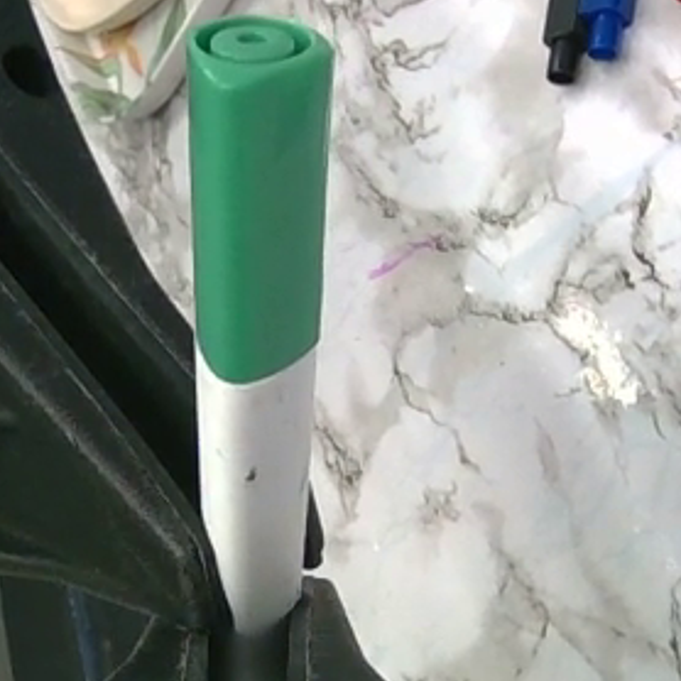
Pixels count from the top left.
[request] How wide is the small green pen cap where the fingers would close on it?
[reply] 1.2cm
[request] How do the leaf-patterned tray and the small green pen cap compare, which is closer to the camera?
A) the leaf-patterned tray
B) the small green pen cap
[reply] B
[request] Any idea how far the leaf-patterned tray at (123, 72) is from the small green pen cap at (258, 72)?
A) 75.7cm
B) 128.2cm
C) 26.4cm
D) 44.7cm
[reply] D
